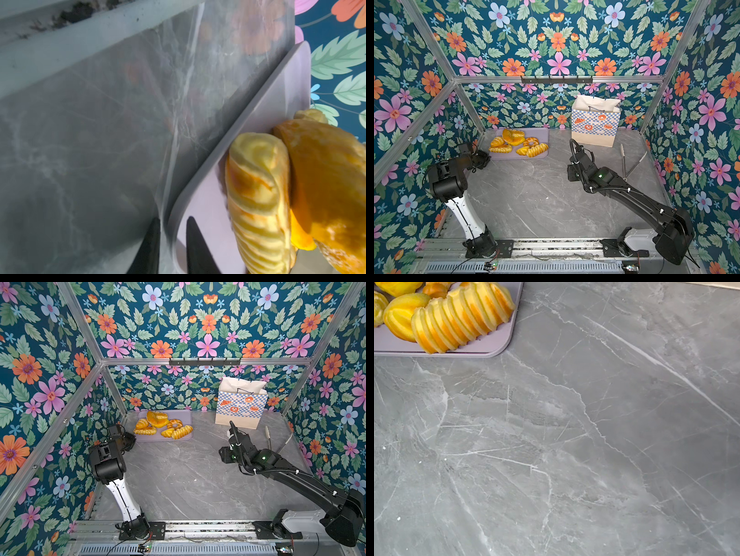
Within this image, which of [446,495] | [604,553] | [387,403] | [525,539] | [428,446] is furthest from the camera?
[387,403]

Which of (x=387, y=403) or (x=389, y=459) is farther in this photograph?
(x=387, y=403)

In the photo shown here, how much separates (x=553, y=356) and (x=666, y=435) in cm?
17.3

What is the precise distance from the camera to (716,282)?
0.342 meters

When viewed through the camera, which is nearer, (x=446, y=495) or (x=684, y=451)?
(x=684, y=451)

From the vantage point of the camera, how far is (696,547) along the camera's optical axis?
0.251 meters

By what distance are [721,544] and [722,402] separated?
141 mm

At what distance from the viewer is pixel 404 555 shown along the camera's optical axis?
0.308 meters

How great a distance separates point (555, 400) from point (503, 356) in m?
0.108

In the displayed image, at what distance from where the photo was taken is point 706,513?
25.9cm

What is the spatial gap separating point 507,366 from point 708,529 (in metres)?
0.304

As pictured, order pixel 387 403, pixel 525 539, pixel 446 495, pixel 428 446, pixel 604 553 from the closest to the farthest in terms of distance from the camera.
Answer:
pixel 604 553, pixel 525 539, pixel 446 495, pixel 428 446, pixel 387 403

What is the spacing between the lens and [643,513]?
27.1 centimetres

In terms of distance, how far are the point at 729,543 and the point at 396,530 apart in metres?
0.383

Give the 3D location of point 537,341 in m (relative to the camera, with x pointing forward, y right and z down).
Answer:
(0.378, -0.027, -0.103)

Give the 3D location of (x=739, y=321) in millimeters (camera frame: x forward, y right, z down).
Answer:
(326, 216, -107)

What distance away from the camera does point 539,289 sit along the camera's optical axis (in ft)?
1.351

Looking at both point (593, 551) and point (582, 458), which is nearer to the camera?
point (593, 551)

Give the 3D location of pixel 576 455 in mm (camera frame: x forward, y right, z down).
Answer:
(306, 23, 42)

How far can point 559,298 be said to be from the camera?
1.302 ft

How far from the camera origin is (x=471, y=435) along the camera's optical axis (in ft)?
1.139

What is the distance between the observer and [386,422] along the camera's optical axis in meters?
0.387

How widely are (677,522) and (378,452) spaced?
1.323ft
